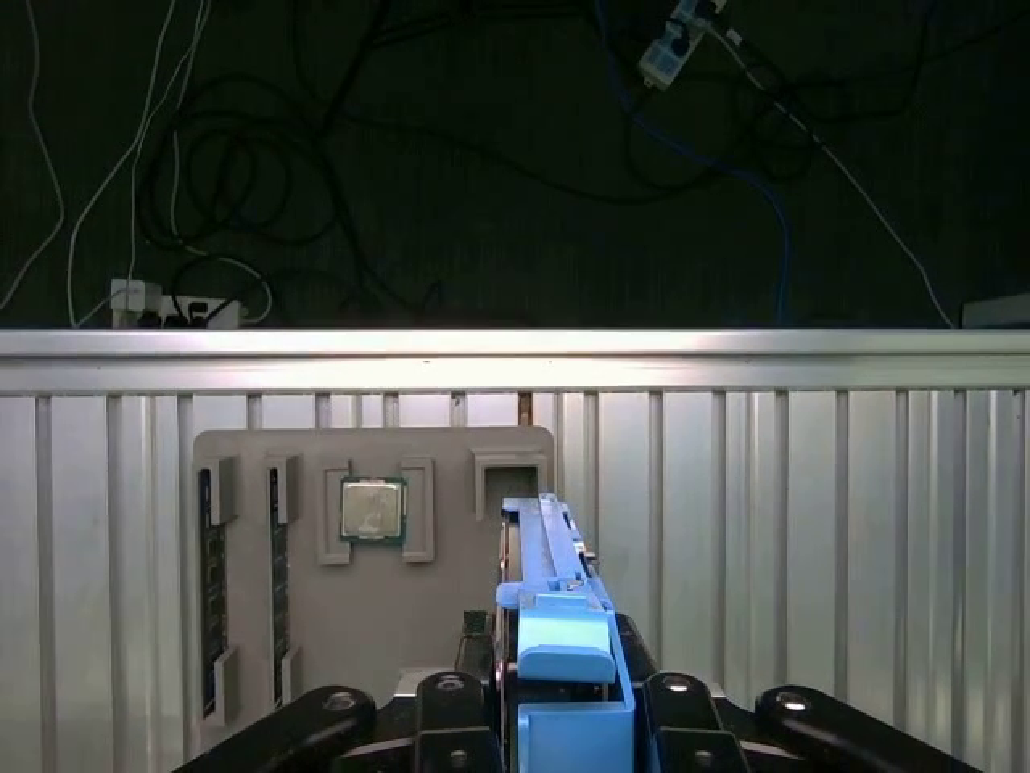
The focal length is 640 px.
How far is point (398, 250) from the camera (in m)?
1.21
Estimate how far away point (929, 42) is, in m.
1.26
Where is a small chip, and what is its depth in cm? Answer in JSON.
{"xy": [370, 500], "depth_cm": 35.5}
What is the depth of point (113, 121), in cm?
118.4
